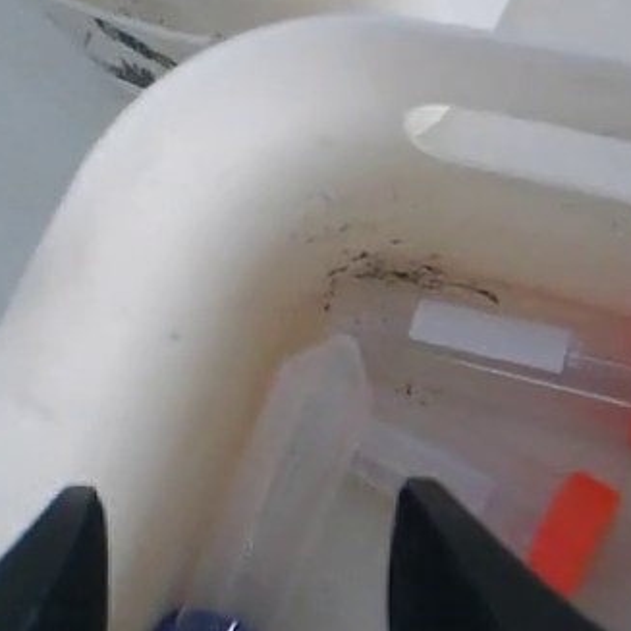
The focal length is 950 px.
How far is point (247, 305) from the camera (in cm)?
28.7
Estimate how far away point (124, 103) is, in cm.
37.8
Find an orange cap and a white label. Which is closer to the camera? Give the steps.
Orange cap: at (574, 529), depth ≈ 25.9 cm
White label: at (535, 346), depth ≈ 28.6 cm
Compare the depths: 25.9 < 28.6
Answer: orange cap
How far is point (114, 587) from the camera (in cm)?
27.8
